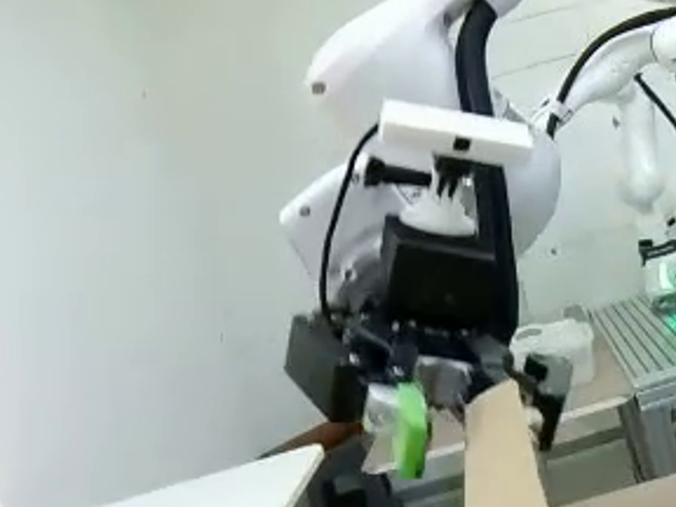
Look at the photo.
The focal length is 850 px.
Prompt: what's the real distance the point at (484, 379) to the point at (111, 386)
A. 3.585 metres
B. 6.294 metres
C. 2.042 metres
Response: C.

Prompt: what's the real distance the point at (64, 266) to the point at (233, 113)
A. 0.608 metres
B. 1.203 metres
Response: B.

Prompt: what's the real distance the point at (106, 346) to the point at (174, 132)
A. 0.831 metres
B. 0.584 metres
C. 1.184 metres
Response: C.

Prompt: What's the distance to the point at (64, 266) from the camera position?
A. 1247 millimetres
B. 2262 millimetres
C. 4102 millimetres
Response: B.

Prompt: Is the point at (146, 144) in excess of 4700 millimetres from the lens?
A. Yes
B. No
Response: B.

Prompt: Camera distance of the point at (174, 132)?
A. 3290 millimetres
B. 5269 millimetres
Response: A.

